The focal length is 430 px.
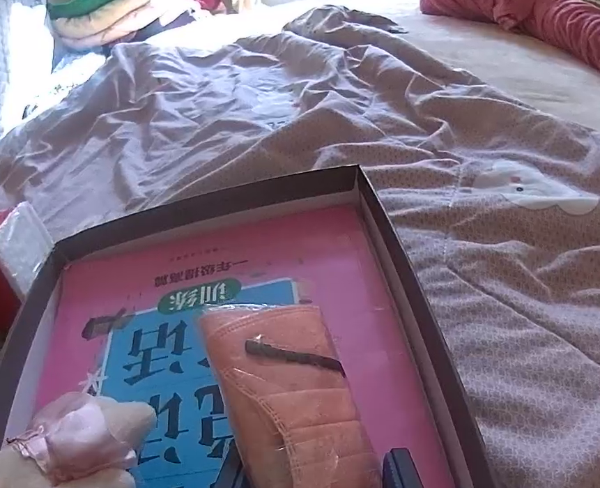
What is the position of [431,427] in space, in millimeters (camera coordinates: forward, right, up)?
(157, 54, -73)

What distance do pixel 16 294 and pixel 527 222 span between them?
0.332m

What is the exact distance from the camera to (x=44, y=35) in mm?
1382

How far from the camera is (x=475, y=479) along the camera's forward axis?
0.121 meters

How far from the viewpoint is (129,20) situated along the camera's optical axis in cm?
157.6

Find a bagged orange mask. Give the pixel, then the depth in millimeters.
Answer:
(302, 400), 110 millimeters

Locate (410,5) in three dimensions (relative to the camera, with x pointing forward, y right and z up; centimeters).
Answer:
(116.2, 31.8, 75.8)

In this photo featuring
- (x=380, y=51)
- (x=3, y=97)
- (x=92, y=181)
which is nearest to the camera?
(x=92, y=181)

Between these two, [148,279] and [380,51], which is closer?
[148,279]

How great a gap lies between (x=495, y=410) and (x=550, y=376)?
0.111 feet

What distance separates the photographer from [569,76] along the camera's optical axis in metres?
0.530

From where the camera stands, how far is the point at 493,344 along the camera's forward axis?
18.6 cm

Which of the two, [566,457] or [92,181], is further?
[92,181]

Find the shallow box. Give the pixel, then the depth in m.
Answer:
(399,261), 0.208 m

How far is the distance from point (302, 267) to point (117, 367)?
0.389 feet

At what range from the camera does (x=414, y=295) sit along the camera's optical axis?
0.618ft

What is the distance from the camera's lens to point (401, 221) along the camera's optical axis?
275mm

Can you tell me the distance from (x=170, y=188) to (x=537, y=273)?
0.280 metres

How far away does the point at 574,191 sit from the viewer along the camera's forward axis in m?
0.269
